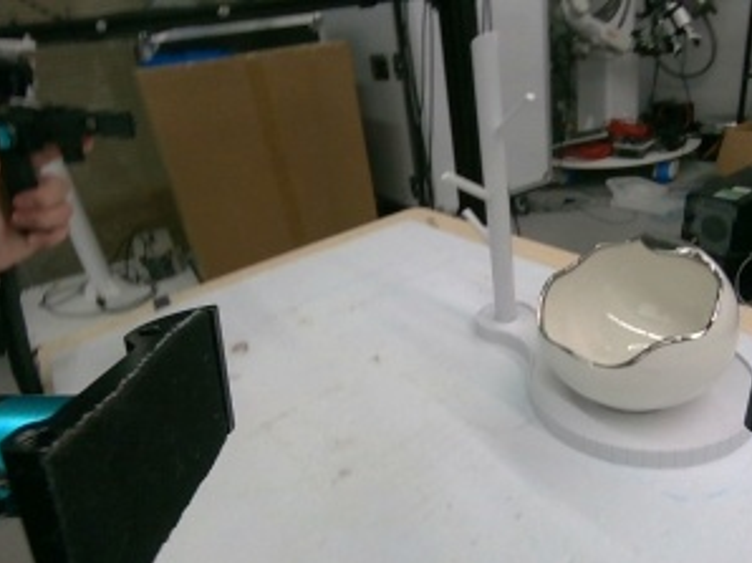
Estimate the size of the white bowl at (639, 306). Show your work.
Real size ≈ 12.7 cm
Opposite edges: (538, 325), (738, 325)
Size in pixels = 738 - 538 = 200 px
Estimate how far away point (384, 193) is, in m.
2.694
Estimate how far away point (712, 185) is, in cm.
167.4
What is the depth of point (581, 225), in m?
2.516
